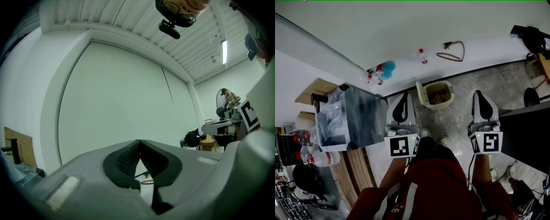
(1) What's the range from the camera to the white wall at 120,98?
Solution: 28.7 inches.
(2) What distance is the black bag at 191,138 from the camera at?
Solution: 45.8 inches.
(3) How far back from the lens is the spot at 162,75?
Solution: 56.8 inches.
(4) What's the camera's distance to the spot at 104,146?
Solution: 20.0 inches.
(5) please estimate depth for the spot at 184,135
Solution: 48.8 inches.
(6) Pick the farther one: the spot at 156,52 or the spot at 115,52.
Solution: The spot at 156,52.
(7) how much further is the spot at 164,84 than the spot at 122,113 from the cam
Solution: 26.1 inches.
